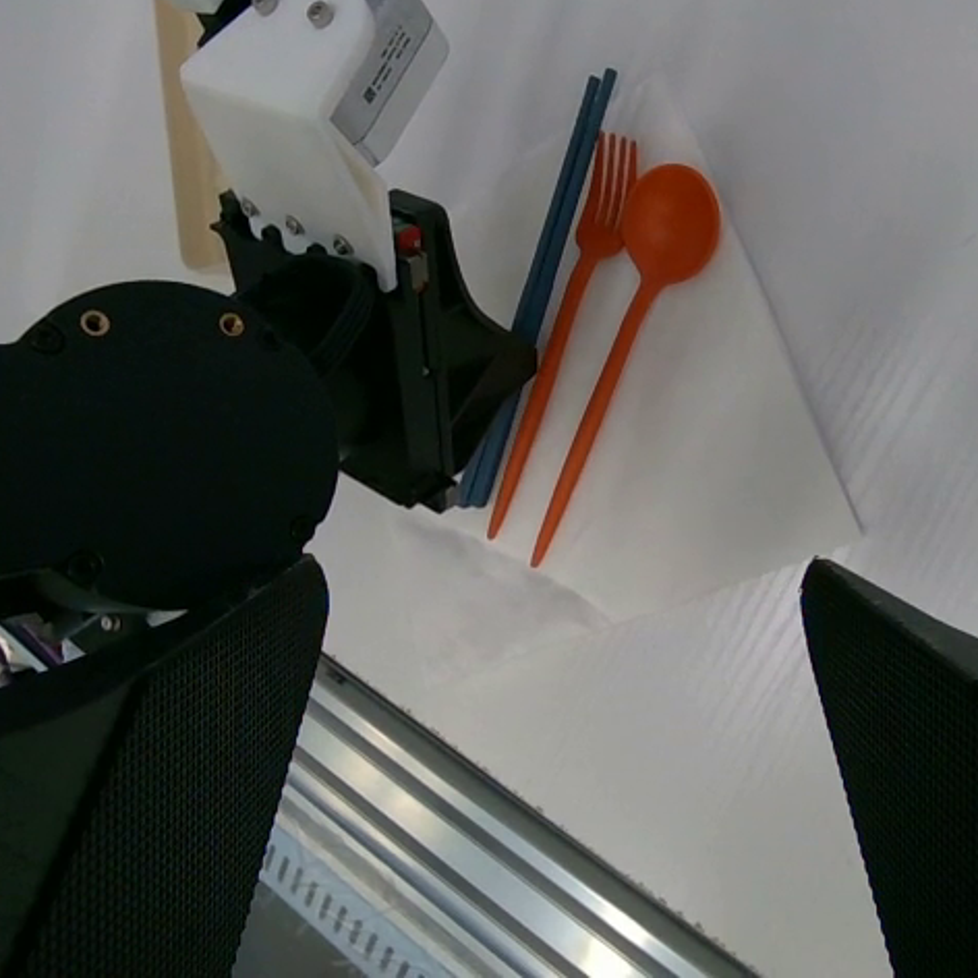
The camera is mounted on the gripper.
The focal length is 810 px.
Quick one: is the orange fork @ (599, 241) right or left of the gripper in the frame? Right
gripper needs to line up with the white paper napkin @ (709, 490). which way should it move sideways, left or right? Right
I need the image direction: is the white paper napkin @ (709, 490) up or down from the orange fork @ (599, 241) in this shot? Down
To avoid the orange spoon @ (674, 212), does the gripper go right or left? Left
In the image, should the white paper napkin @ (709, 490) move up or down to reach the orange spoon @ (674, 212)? Up
